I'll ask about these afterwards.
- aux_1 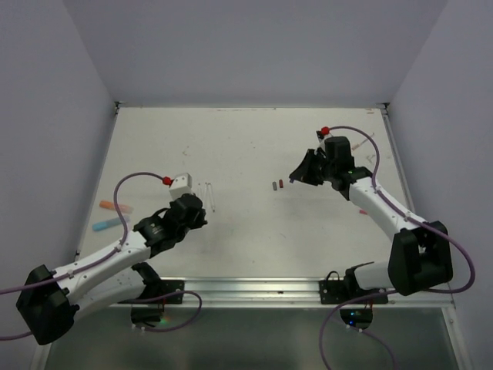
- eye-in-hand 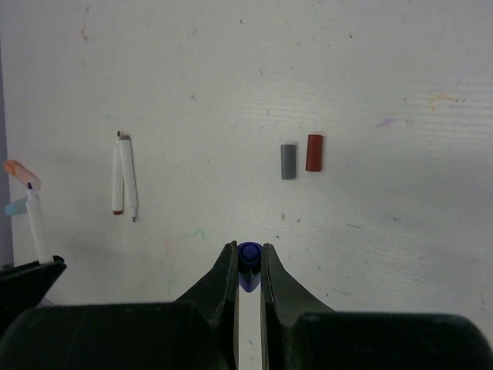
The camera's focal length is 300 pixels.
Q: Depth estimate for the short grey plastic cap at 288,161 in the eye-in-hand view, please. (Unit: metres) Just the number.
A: 0.260
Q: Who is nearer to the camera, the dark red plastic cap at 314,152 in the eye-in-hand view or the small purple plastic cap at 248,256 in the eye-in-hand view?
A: small purple plastic cap
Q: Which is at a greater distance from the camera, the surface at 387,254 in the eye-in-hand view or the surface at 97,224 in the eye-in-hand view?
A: surface at 97,224 in the eye-in-hand view
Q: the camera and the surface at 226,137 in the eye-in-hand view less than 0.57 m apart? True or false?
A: true
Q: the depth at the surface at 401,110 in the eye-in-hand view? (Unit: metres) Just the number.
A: 0.215
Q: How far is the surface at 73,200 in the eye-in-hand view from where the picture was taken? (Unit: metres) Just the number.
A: 0.482
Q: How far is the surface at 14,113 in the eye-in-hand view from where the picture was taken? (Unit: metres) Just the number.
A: 0.571
